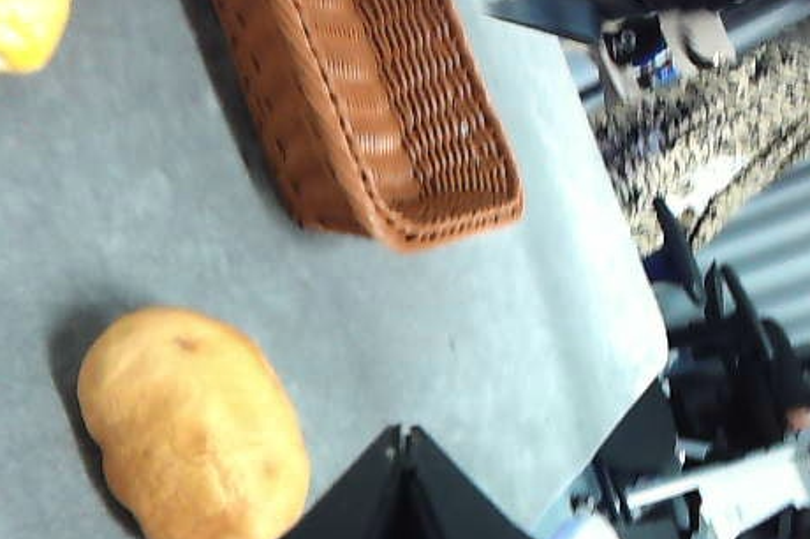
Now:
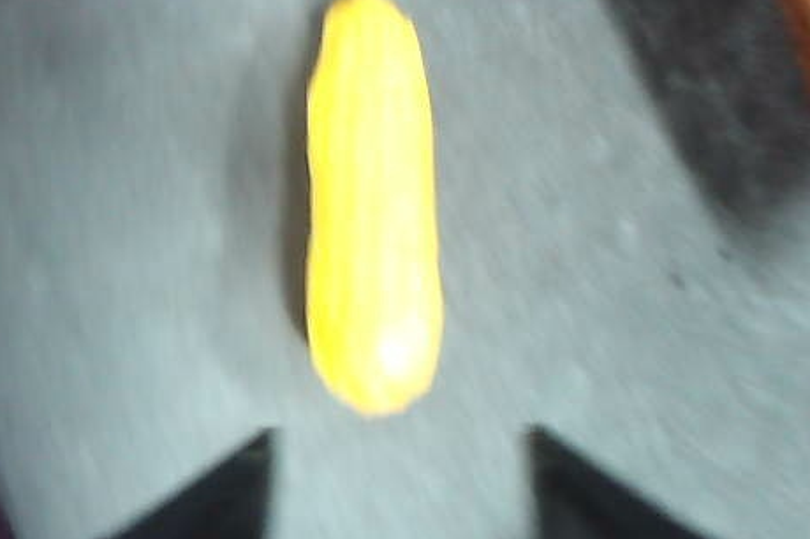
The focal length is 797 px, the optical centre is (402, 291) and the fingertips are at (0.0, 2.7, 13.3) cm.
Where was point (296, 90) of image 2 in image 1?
out of view
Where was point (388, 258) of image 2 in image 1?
out of view
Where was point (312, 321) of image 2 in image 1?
out of view
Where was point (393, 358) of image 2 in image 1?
[26, 5]
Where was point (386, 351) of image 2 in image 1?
out of view
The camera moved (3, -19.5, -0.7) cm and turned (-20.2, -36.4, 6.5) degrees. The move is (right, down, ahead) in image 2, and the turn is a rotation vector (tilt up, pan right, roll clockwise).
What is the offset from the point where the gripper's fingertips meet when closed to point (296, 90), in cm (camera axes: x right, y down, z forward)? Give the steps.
In image 1: out of view, so can't triangulate
Depth by eye ~ 28.5 cm
Right of the camera = (x - centre x) * depth / focal length = (296 - 402) * 28.5 / 797 = -3.8 cm
Down from the camera = (y - centre y) * depth / focal length = (90 - 291) * 28.5 / 797 = -7.2 cm
Offset = (right, down, depth) - fingertips = (-3.8, -7.2, 28.5) - (0.0, 2.7, 13.3) = (-3.8, -9.9, 15.2) cm
Would the fingertips close on that exact spot? no
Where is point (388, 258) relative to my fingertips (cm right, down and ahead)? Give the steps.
In image 1: out of view, so can't triangulate
Depth by eye ~ 24.1 cm
Right of the camera = (x - centre x) * depth / focal length = (388 - 402) * 24.1 / 797 = -0.4 cm
Down from the camera = (y - centre y) * depth / focal length = (258 - 291) * 24.1 / 797 = -1.0 cm
Offset = (right, down, depth) - fingertips = (-0.4, -1.0, 24.1) - (0.0, 2.7, 13.3) = (-0.4, -3.7, 10.8) cm
Would the fingertips close on that exact spot? no
